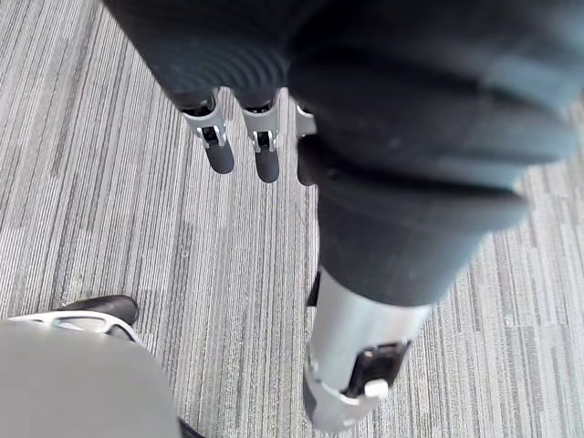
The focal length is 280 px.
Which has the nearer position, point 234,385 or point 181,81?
point 181,81

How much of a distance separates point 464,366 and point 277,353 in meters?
0.517

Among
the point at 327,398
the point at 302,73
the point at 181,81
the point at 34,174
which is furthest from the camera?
the point at 34,174

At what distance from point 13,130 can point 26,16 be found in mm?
263

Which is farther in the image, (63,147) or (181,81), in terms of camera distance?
(63,147)

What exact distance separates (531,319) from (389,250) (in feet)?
3.543

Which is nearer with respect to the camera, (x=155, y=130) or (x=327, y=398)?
(x=327, y=398)

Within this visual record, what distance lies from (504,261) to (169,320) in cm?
94.6

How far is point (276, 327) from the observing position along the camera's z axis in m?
0.596

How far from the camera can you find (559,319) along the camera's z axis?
2.888 ft

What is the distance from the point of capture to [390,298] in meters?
0.061

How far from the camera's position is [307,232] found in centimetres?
66.2

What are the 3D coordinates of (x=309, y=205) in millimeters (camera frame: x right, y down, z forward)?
(25, -54, 679)

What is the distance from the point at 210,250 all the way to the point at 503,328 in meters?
0.842

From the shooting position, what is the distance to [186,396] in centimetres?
51.7

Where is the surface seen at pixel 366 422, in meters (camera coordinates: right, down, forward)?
(0.149, 0.434, 0.620)

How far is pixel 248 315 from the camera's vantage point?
58.2 centimetres

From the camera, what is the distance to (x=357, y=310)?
0.068 meters

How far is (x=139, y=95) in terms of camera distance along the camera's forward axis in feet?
1.971

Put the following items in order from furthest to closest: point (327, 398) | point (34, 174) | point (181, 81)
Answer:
point (34, 174), point (327, 398), point (181, 81)

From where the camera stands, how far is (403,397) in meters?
0.661

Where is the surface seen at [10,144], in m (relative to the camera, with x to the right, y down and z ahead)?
(-0.537, -0.154, 0.509)

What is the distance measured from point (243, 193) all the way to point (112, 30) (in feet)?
1.514
